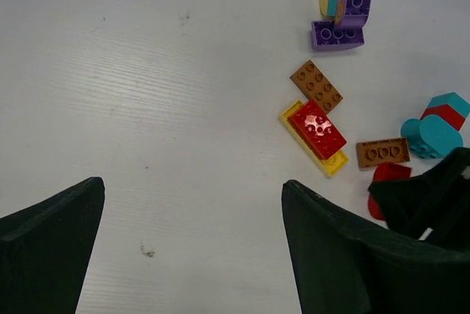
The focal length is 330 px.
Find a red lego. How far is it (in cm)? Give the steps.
Position in the image: (310, 121)
Opposite edges: (300, 109), (335, 153)
Size in the image = sqrt((335 - 300)^2 + (153 - 109)^2) = 56 px
Physical size: about 6.3 cm
Distance from the camera = focal length * physical size / size in the image = 330 * 6.3 / 56 = 37.1 cm
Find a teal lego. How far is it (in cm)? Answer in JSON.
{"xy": [452, 99], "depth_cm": 39.4}
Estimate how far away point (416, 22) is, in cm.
42.8
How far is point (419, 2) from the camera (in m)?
0.431
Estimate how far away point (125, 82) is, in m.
0.367
